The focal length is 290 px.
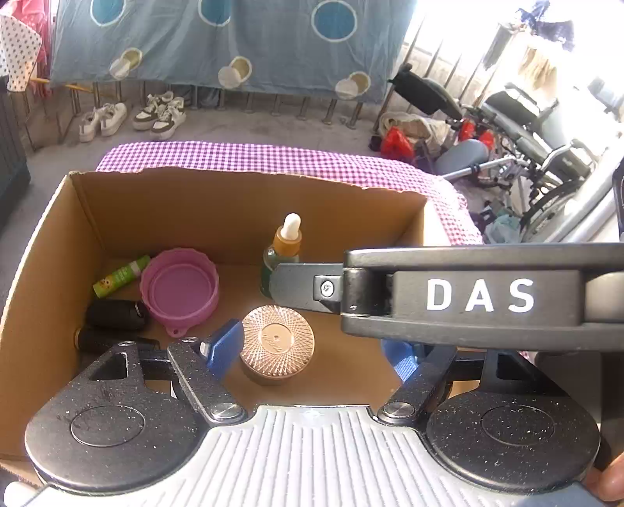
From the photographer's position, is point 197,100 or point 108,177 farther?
point 197,100

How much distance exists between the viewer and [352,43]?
1.050m

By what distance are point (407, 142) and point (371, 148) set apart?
254 mm

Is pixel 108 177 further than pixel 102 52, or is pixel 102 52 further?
pixel 102 52

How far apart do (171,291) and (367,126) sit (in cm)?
152.5

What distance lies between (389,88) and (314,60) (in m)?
0.440

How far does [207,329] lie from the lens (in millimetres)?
229

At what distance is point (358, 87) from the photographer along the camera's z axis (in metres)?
1.247

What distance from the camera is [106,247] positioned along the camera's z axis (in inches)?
8.97

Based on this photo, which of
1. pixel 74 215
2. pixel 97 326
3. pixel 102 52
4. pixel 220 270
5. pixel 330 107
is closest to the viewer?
pixel 74 215

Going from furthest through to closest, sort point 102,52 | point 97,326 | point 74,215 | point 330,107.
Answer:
point 330,107
point 102,52
point 97,326
point 74,215

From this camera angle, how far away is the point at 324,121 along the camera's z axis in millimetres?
1424

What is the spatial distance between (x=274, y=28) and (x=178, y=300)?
125.1 cm

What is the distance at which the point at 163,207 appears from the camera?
211 millimetres

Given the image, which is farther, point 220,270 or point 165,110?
point 165,110

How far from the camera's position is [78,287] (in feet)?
0.597

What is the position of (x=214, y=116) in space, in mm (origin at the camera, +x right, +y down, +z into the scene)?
(-472, -676, 1229)

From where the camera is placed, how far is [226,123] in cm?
121.6

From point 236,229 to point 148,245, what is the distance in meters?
0.087

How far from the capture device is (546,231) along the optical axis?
877 millimetres

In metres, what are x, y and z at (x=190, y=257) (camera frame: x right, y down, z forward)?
(-0.107, 0.000, 0.240)

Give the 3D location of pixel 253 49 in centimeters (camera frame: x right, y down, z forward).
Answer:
(-26.1, -90.9, 102.5)

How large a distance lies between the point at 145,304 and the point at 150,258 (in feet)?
0.206
